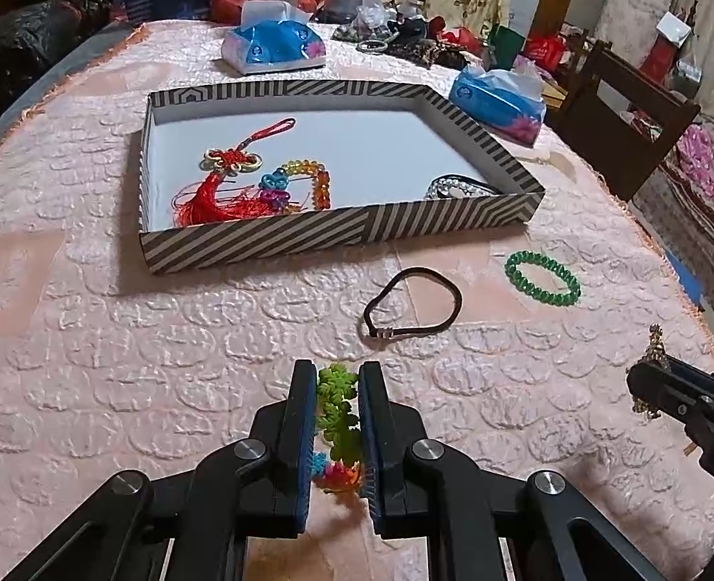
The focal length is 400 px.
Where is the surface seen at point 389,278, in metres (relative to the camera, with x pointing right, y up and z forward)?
(0.023, 0.008, 0.277)

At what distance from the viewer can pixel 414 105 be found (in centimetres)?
47.4

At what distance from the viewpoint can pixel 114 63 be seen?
47.8 centimetres

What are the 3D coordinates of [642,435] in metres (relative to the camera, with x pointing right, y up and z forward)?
(0.213, -0.107, 0.225)

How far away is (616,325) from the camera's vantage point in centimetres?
29.4

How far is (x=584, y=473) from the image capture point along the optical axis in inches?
7.98

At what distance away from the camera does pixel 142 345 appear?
20.6cm

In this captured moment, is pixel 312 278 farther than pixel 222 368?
Yes

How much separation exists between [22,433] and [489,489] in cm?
22.6

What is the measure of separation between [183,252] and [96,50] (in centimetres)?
66.9

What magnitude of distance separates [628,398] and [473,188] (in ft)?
0.784

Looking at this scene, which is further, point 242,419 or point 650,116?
point 650,116

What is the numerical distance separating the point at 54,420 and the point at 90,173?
23.7cm

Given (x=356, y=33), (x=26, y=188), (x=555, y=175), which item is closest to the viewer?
(x=26, y=188)

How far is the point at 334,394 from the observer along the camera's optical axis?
0.121m

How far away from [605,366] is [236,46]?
1.945 feet

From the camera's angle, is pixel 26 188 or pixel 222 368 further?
pixel 26 188

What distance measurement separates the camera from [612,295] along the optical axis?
320mm

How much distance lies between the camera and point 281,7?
0.472 metres

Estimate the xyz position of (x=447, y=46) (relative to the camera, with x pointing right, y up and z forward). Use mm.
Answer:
(191, 491, 685)

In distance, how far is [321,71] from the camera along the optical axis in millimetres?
542

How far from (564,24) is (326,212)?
3748 millimetres

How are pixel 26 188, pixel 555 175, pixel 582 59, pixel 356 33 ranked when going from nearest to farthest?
pixel 26 188 → pixel 555 175 → pixel 356 33 → pixel 582 59
